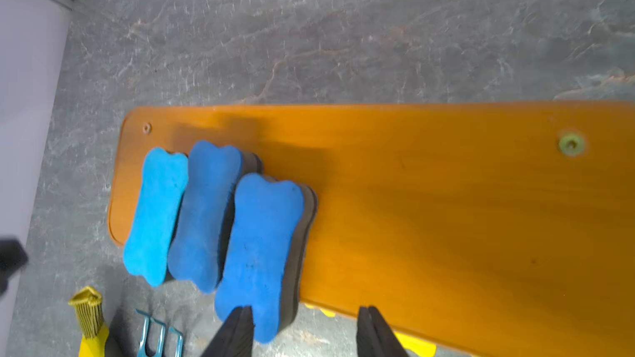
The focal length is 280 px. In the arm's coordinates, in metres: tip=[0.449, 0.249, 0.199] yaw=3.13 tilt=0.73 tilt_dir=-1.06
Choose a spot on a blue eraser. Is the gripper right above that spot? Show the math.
Blue eraser: pixel (164, 171)
Going straight down, the gripper lands at: (339, 292)
Offset right in the image ≈ -0.092 m
Offset up in the image ≈ 0.055 m
Image right, in the arm's axes = (cos(yaw), sin(yaw)) = (cos(3.13), sin(3.13)) = (-1.000, 0.012)
Image up, in the arm's axes = (-sin(yaw), cos(yaw)) = (-0.012, -1.000)
Move = offset right × image right + offset up × image up = -0.092 × (-1.000, 0.012) + 0.055 × (-0.012, -1.000) = (0.091, -0.056) m
Goal = tip + move = (0.449, 0.249) + (0.091, -0.056) = (0.540, 0.193) m
Distance to move = √(0.091² + (-0.056)²) = 0.107 m
Lined up (within 0.02 m)? 0.107 ≥ 0.02, so no
